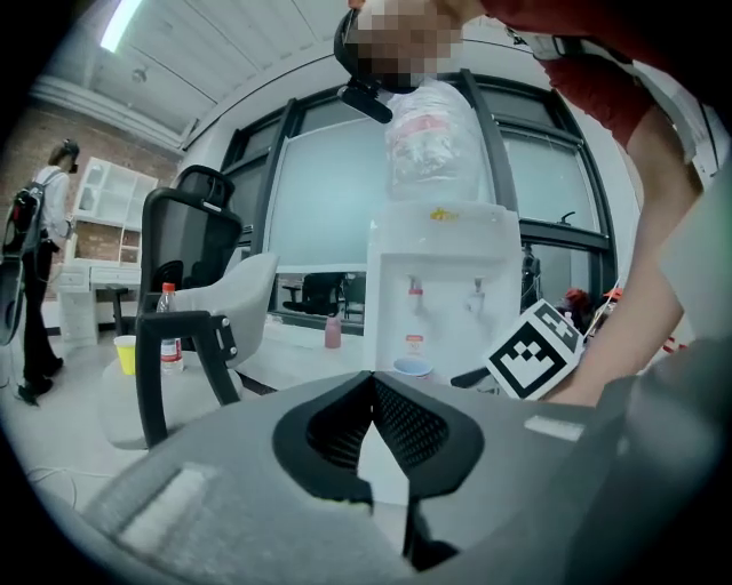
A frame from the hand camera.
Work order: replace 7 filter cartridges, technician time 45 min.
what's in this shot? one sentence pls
A wrist-camera view of an indoor room with a white water cooler, chairs, and two people wearing headgear, with the gripper jaws in the foreground.

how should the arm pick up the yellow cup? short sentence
Grip it gently around the sides and keep it upright, in case it crushes or spills.

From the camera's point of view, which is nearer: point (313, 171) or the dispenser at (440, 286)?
The closer one is the dispenser at (440, 286).

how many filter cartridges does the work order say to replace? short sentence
It says to replace 7 filter cartridges.

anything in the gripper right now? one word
Nothing

